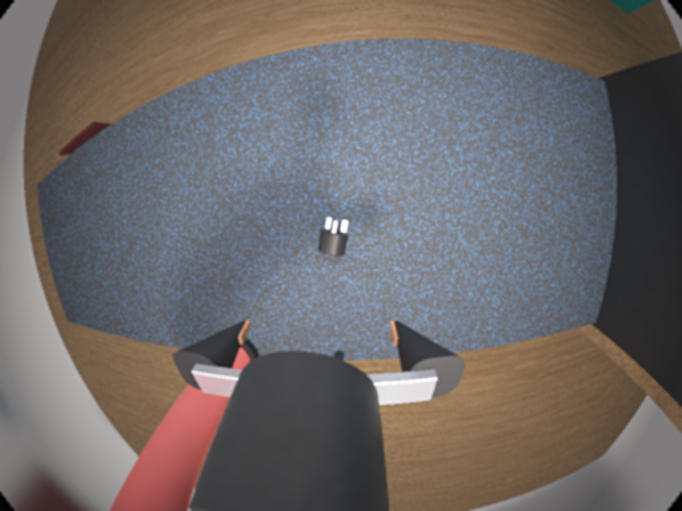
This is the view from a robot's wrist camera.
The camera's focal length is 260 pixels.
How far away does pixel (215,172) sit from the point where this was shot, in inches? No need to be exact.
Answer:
About 14 in.
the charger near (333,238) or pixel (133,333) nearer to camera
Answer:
Closer: the charger near (333,238)
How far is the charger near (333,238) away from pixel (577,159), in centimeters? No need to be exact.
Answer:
The distance is about 44 cm.
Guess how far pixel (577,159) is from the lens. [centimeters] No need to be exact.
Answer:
Roughly 28 cm.
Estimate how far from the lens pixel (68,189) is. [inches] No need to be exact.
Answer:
15 in or so.
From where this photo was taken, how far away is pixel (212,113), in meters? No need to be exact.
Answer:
I'd say 0.33 m.
